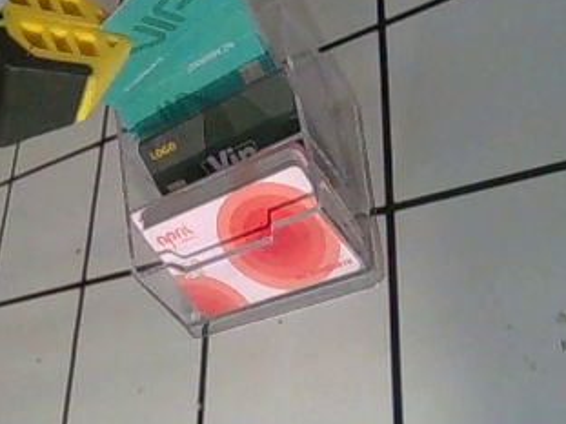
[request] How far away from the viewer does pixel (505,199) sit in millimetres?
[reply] 296 millimetres.
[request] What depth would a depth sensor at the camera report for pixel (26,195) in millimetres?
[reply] 498 millimetres.
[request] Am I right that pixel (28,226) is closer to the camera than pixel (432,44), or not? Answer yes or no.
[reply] No.
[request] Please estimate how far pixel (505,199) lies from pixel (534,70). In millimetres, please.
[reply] 57 millimetres.
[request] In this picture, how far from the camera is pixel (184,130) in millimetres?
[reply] 332 millimetres.
